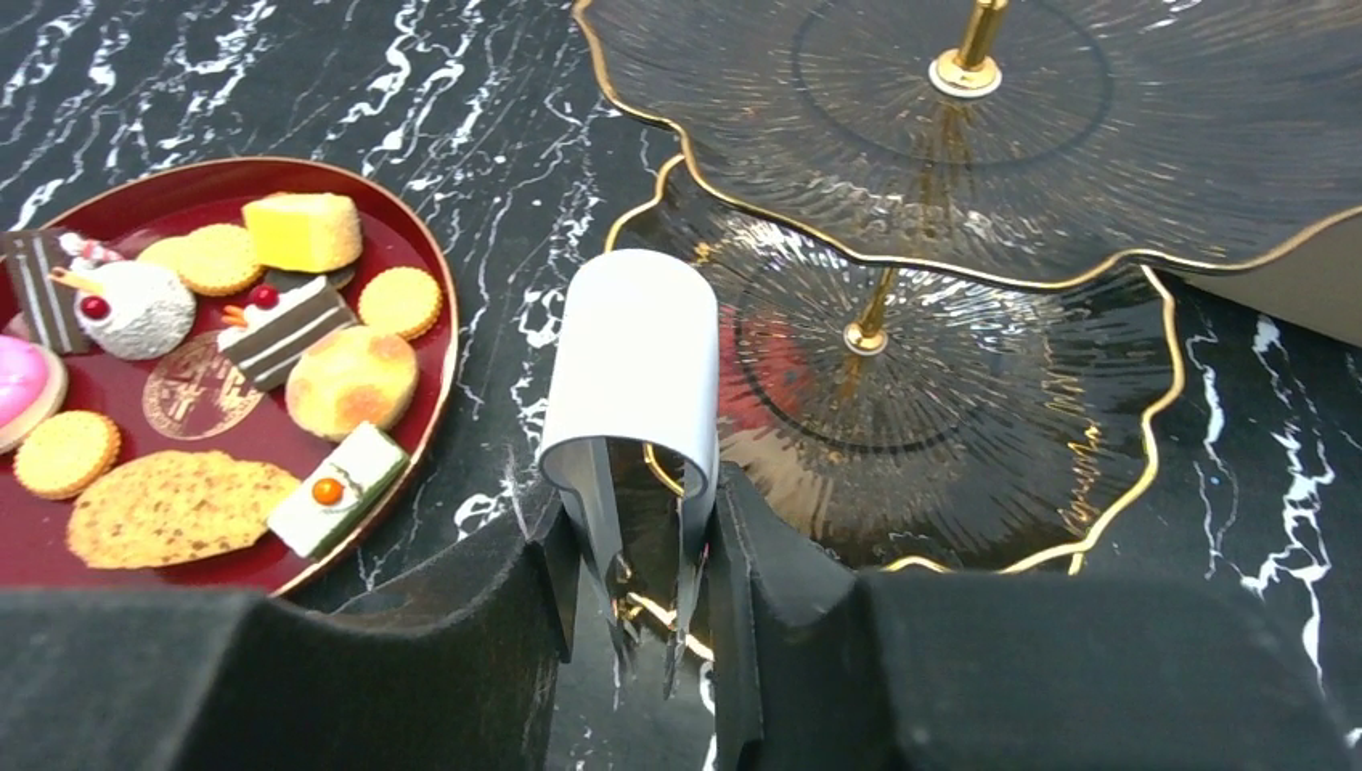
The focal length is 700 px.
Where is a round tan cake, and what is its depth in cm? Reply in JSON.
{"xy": [352, 378], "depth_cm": 35.4}
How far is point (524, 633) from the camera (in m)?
0.08
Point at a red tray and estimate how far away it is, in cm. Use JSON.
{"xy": [172, 410], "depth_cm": 38.7}
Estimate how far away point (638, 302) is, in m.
0.11
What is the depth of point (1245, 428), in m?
0.38
